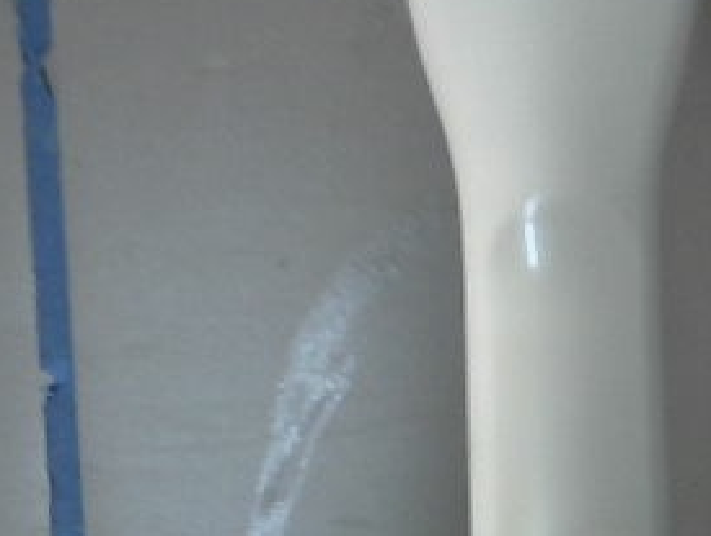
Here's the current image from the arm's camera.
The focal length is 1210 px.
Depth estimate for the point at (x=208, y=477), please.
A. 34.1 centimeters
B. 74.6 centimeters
A
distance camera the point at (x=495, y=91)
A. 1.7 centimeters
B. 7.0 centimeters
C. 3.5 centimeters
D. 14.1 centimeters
D
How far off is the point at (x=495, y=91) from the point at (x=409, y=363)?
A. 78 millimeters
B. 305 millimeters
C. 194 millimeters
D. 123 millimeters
C
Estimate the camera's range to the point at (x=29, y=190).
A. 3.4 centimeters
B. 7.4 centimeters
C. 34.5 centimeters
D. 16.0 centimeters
C
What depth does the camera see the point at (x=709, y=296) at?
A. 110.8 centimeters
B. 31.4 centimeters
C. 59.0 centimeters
B
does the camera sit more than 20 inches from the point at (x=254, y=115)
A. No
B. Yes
A
